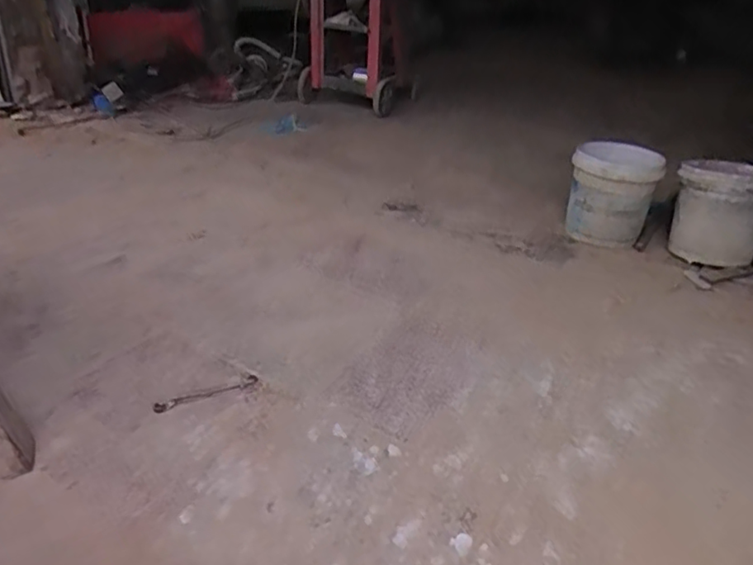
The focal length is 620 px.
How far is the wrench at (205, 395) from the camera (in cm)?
117.9
